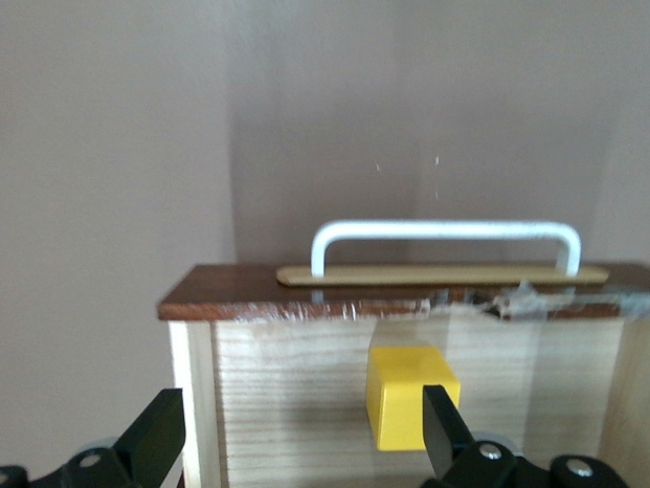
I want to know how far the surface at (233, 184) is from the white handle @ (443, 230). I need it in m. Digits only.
0.203

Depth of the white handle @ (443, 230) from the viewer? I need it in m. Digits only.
0.234

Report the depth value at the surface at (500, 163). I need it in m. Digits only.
0.372

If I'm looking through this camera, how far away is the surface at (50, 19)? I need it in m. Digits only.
0.317

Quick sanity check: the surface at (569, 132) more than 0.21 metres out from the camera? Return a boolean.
True

